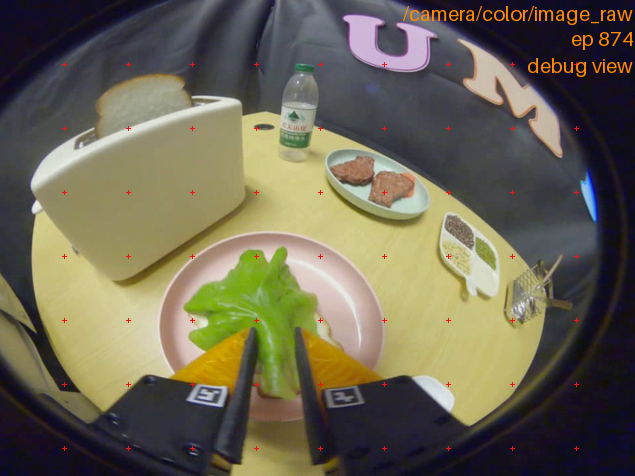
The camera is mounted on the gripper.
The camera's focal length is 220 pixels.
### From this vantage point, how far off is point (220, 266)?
Roughly 21.0 cm from the viewpoint.

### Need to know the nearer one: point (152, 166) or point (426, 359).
Point (152, 166), it seems.

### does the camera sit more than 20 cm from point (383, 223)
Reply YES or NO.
YES

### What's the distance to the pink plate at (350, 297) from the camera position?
Approximately 22.1 cm.

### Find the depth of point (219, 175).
Roughly 20.9 cm from the viewpoint.

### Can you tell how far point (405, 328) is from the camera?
Maybe 23.1 cm.

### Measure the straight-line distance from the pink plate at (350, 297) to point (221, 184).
It's about 20.3 cm.

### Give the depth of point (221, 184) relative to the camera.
Somewhere near 22.3 cm.

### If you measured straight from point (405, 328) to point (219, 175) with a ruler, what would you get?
Best guess: 30.0 cm.

